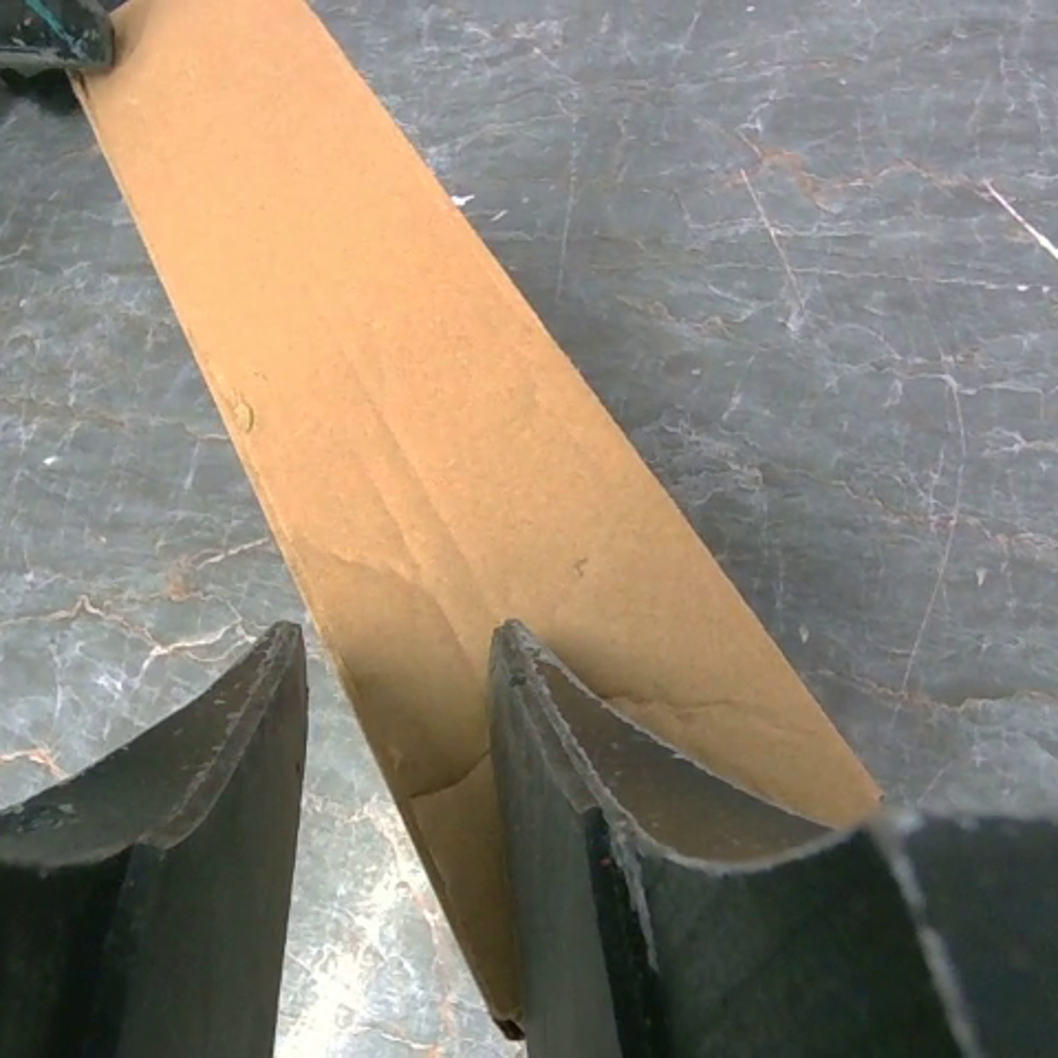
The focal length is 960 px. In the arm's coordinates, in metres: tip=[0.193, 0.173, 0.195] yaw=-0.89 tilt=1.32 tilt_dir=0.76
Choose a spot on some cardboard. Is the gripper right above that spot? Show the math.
Cardboard: at (468, 505)
Where the gripper would land: (411, 651)
Offset right in the picture ≈ 0.010 m
Offset up in the picture ≈ 0.025 m
Picture right, in the arm's axes = (cos(yaw), sin(yaw)) = (cos(-0.89), sin(-0.89)) = (0.629, -0.777)
Picture up, in the arm's axes = (-sin(yaw), cos(yaw)) = (0.777, 0.629)
Move = offset right × picture right + offset up × picture up = 0.010 × (0.629, -0.777) + 0.025 × (0.777, 0.629) = (0.026, 0.008) m
Goal = tip + move = (0.193, 0.173) + (0.026, 0.008) = (0.219, 0.181) m
Length of the move = √(0.026² + 0.008²) = 0.027 m
Lined up (within 0.02 m)? 0.027 ≥ 0.02, so no
